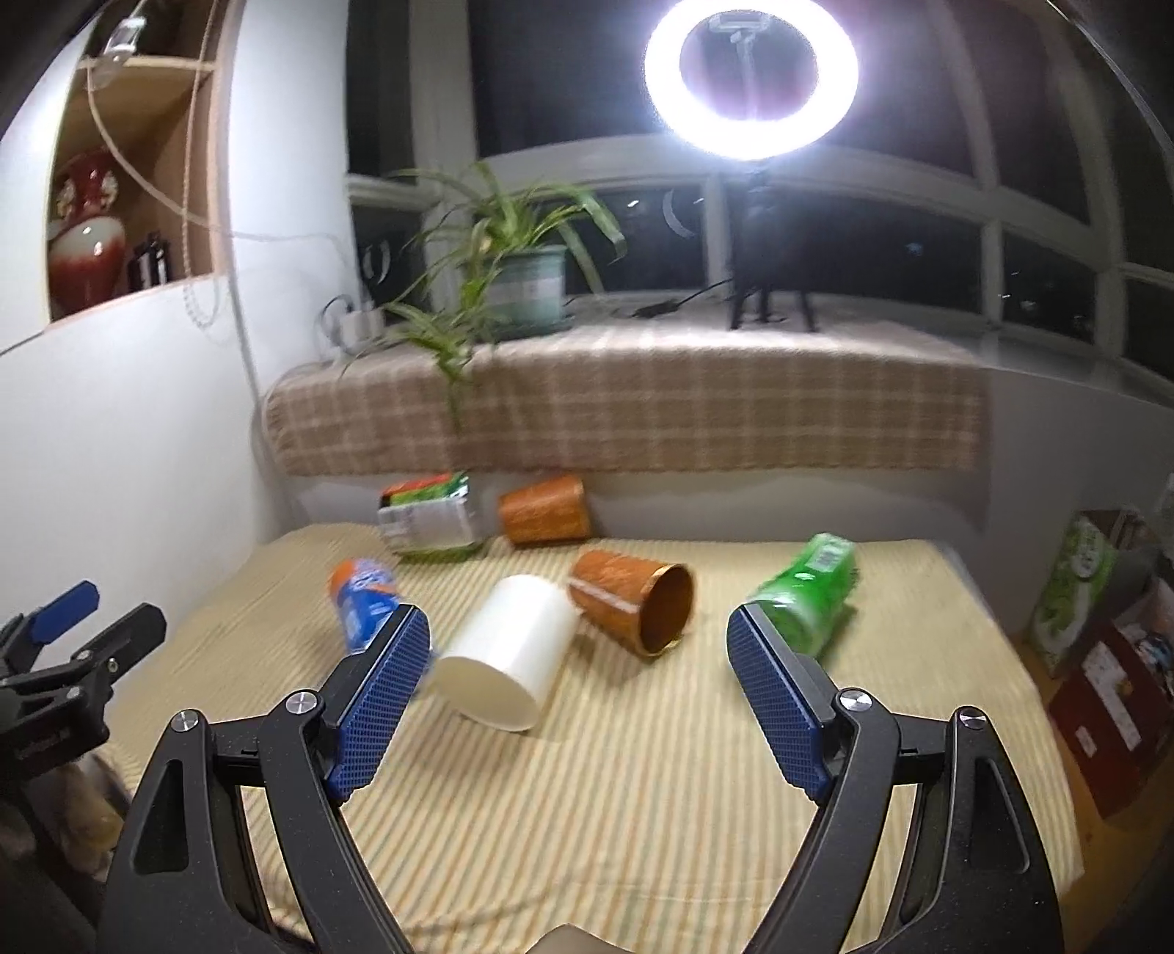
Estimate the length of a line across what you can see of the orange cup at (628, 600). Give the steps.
True span ≈ 6.4 cm
Edge pixels: (621, 643), (637, 557)
Span in pixels = sqrt((637 - 621)^2 + (643 - 557)^2) = 87 px
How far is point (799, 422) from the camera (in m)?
0.414
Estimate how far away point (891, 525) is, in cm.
44.0
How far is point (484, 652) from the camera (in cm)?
24.9
